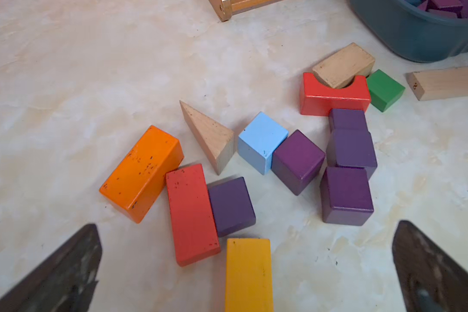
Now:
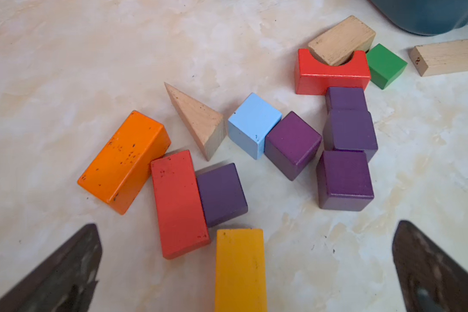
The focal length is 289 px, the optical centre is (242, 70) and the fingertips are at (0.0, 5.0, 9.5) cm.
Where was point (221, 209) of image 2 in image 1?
[231, 220]
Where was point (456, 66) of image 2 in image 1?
[451, 91]
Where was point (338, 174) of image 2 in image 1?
[340, 189]
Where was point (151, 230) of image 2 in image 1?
[165, 237]
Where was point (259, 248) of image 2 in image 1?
[266, 256]
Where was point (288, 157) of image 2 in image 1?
[294, 172]
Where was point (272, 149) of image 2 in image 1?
[278, 164]
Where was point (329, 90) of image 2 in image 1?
[332, 111]
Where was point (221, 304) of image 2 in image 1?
[231, 308]
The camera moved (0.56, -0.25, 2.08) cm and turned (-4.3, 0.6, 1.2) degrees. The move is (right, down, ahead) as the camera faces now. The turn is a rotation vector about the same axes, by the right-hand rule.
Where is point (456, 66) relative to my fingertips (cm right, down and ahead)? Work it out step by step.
In image 1: (451, 91)
Lens distortion: small
Without the rotation = (451, 91) rotated by (4.3, -0.6, -1.2) degrees = (446, 65)
Parallax in x = 446 - 456 = -10 px
Pixels from centre = 446 - 242 = 204 px
Depth = (focal length * move right - pixels from centre * move ahead) / parallax = (289 * 0.56 - 204 * 2.08) / (-10) = (161.84 - 424.32) / (-10) = -262.48 / (-10) = 26.2 cm
Right of the camera = (x - centre x) * depth / focal length = (456 - 242) * 26.2 / 289 = 19.4 cm
Down from the camera = (y - centre y) * depth / focal length = (66 - 70) * 26.2 / 289 = -0.4 cm
From the fingertips = (right, down, depth) - fingertips = (19.4, -0.4, 26.2) - (0.0, 5.0, 9.5) = (19.4, -5.4, 16.7) cm
Would the fingertips close on that exact spot? no
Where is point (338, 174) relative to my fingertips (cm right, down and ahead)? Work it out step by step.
In image 1: (340, 189)
Lens distortion: small, but non-square pixels can throw off triangulation
Depth by eye ~ 18.9 cm
Right of the camera ~ 6.3 cm
Down from the camera ~ 6.4 cm
From the fingertips = (right, down, depth) - fingertips = (6.3, 6.4, 18.9) - (0.0, 5.0, 9.5) = (6.3, 1.4, 9.4) cm
Would the fingertips close on that exact spot? no
